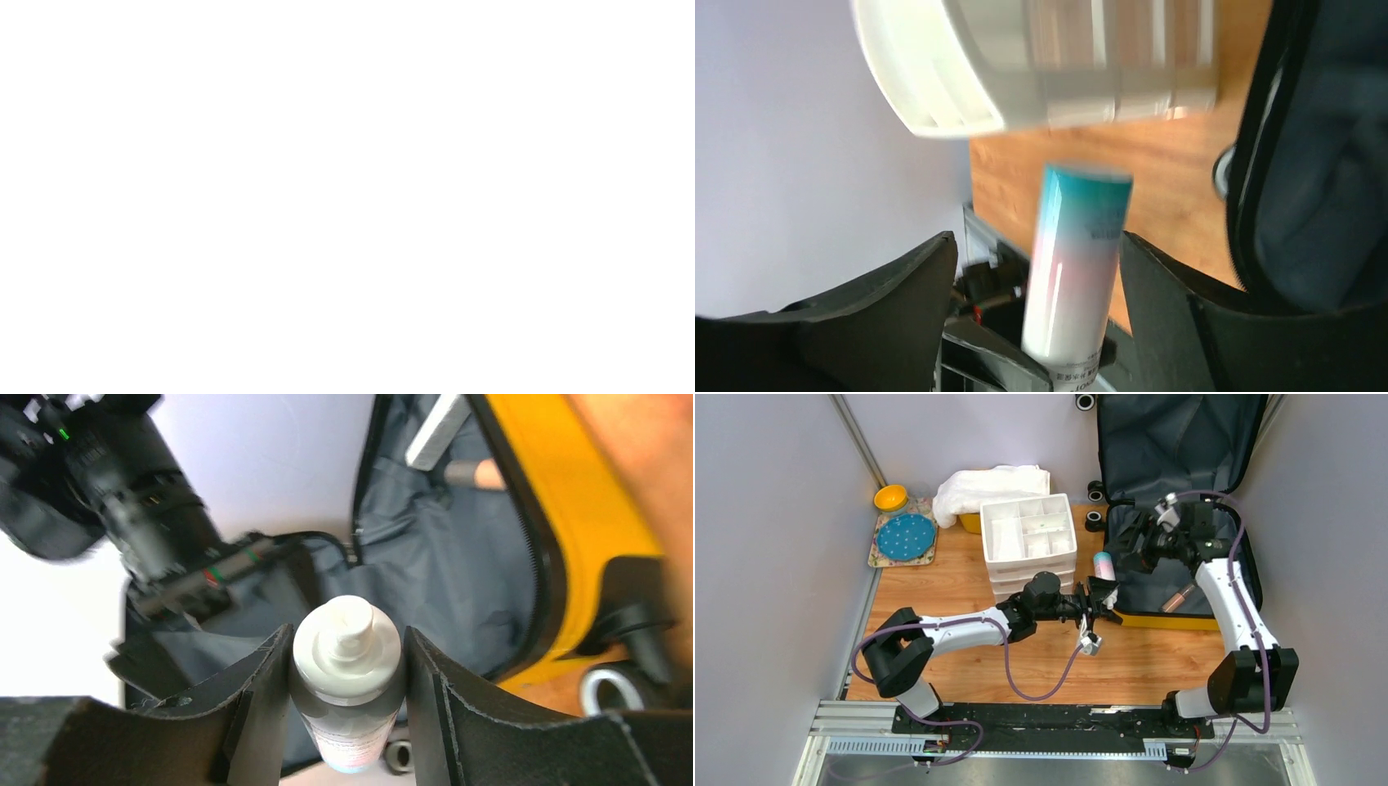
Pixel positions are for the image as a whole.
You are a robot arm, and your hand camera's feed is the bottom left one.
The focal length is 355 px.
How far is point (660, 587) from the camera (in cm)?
22.1
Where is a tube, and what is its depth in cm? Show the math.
Location: (350, 722)
Edges: (291, 681), (404, 687)
Size in the image = sqrt((404 - 291)^2 + (687 - 681)^2) = 113 px
Actual size ≈ 3.8 cm
Distance from the camera = focal length * actual size / size in the image = 355 * 3.8 / 113 = 11.9 cm
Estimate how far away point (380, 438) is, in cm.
53.5
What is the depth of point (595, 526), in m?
0.218
